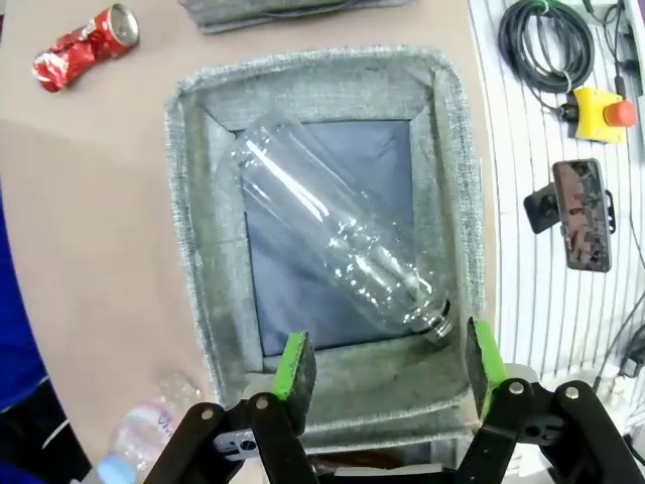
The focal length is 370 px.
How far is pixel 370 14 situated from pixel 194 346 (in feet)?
1.263

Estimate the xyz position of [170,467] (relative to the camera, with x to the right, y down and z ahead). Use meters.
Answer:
(-0.040, 0.058, 0.078)

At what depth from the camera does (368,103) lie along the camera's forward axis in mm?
290

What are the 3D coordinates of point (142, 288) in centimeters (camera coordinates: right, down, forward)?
(-18.7, 4.3, 34.8)

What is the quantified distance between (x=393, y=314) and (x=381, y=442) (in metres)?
0.122

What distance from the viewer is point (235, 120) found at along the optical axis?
292 mm

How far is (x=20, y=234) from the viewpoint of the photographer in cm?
32.7

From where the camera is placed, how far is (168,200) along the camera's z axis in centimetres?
33.3

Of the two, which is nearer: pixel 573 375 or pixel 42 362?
pixel 42 362

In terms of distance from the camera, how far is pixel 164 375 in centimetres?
36.8

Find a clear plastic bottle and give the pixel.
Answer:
[343, 243]

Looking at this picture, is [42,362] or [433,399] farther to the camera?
[42,362]

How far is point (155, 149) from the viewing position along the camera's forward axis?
1.056 ft

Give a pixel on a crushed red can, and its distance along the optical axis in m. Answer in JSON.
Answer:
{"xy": [87, 44], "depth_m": 0.269}

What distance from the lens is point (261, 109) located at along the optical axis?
288 mm

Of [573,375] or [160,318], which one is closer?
[160,318]

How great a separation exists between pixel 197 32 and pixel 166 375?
1.195ft

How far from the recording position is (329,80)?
26.7 centimetres

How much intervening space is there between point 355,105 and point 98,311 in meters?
0.342
